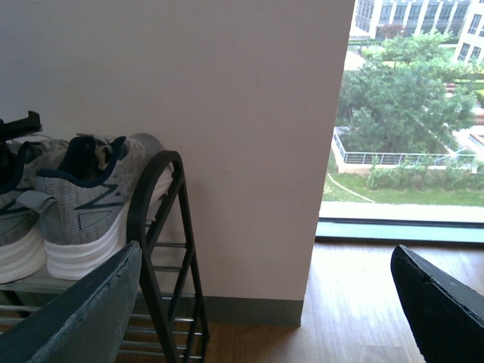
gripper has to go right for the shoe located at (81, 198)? no
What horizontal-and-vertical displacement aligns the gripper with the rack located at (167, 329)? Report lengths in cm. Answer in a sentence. That's 11.0 cm to the left and 30.4 cm down.
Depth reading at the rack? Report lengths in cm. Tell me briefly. 40.7 cm.
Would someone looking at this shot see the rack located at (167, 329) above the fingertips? No.
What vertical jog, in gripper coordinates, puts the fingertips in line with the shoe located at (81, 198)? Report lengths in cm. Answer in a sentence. The TCP, moving up or down in the end effector's frame to center on the shoe located at (81, 198), needs to go 8.6 cm down.
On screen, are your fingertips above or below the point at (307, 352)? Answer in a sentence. In the photo, the fingertips are above the point at (307, 352).
